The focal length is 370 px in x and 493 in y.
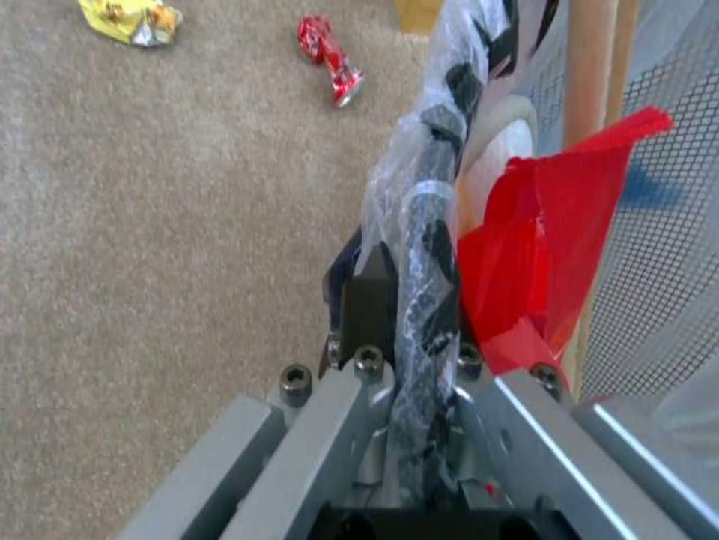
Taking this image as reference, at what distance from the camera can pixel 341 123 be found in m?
0.536

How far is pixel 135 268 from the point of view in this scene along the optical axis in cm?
40.0

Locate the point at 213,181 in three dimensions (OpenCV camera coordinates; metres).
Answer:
(-0.180, -0.085, 0.454)

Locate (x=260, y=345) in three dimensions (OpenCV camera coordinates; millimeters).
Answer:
(-112, 63, 417)

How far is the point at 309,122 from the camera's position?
0.519 m

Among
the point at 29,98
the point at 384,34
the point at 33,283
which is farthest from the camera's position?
the point at 384,34

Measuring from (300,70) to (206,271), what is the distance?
26.8cm

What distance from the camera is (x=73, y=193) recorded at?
401 millimetres

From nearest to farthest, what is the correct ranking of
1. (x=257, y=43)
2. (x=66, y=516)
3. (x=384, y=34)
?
(x=66, y=516) → (x=257, y=43) → (x=384, y=34)

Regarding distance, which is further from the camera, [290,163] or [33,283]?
[290,163]

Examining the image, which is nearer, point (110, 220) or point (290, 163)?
point (110, 220)

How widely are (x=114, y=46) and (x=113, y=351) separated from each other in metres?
0.298

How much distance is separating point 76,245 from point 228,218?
158 mm

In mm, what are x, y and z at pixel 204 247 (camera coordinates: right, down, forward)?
(-180, -21, 428)

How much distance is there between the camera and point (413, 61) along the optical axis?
0.614 m

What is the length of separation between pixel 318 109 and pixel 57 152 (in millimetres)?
316

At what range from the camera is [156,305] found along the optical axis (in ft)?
1.297

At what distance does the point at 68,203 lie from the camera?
39.6 cm

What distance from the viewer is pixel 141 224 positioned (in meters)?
0.414

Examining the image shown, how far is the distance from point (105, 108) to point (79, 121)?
1.17 inches

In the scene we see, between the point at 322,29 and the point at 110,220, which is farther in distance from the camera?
the point at 322,29

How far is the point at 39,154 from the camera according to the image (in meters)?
0.401

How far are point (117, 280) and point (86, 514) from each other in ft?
0.558
